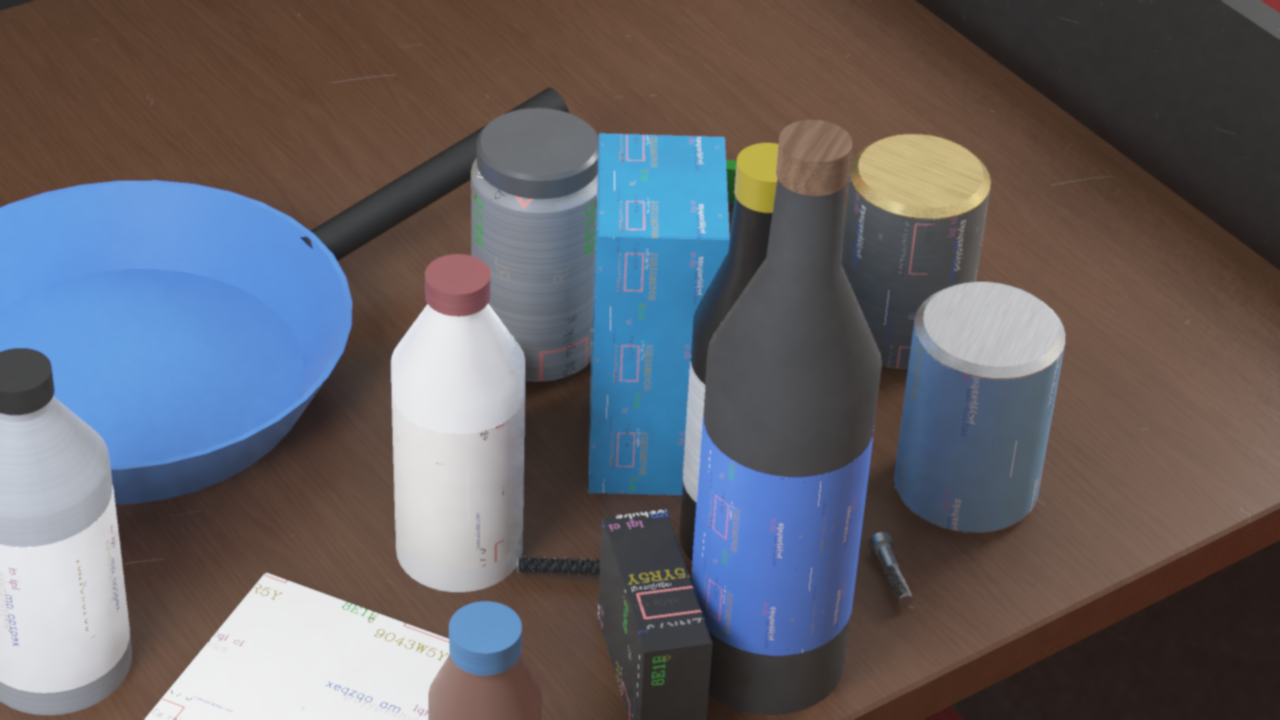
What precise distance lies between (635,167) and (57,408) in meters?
0.31

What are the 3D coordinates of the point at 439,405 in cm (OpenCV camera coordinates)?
(-9.2, 2.1, 124.3)

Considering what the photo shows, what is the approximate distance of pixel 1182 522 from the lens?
1377 millimetres

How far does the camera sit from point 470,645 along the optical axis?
1.10 metres

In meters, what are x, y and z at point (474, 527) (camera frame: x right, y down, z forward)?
(-0.079, 0.080, 1.293)

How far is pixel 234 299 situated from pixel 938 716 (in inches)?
32.54

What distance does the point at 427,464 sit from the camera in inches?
49.96

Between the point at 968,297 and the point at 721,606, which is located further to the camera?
the point at 968,297

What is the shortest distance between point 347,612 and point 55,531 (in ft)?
0.54

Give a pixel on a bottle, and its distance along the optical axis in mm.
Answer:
(787, 448), 1157 mm

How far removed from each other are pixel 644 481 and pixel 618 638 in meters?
0.13

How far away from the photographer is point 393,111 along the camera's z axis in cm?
163.4

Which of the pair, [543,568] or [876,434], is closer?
[543,568]

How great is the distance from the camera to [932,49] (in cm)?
171.0

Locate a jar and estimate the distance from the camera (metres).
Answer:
(539, 233), 1.372 metres

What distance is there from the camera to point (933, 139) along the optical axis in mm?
1440

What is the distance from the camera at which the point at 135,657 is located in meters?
1.28

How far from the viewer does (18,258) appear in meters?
1.47

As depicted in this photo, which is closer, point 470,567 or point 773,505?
point 773,505
